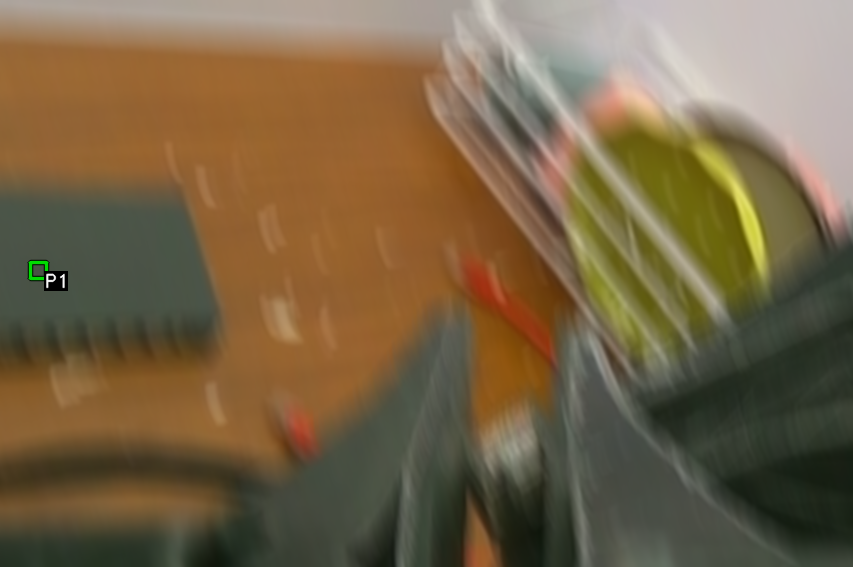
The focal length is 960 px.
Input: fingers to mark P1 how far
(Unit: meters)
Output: 0.423 m
